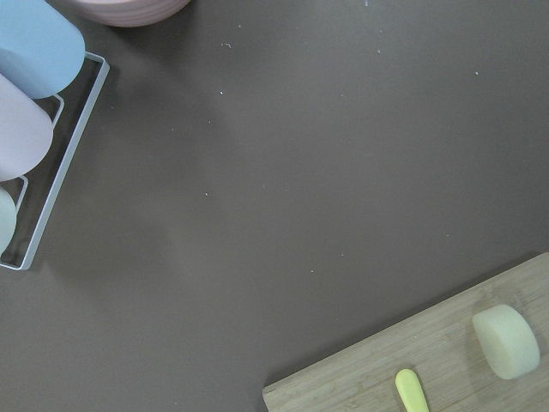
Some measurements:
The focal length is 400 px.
The segment joining the bun at 506,342 and the spot at 307,219 has a length of 21.0 centimetres.
The 3D distance between the spot at 175,218 and the spot at 176,376 comes to 15.2 centimetres.
By my estimate, the bun at 506,342 is 34.9 centimetres from the camera.
The distance between the lens and the spot at 176,376 is 38.2 centimetres.
From the viewpoint of this photo, the spot at 472,202 is 42.4 centimetres away.
The depth of the spot at 340,42 is 44.2 centimetres.
The z-distance from the camera to the spot at 208,63 is 42.9 centimetres.
